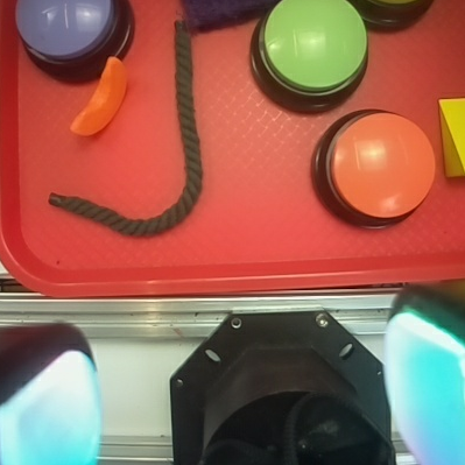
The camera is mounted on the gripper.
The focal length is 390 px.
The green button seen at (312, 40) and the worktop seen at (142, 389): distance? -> 272 millimeters
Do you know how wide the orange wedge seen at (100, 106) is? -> 21 millimeters
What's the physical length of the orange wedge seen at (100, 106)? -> 57 millimeters
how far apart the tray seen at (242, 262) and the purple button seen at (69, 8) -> 212 millimeters
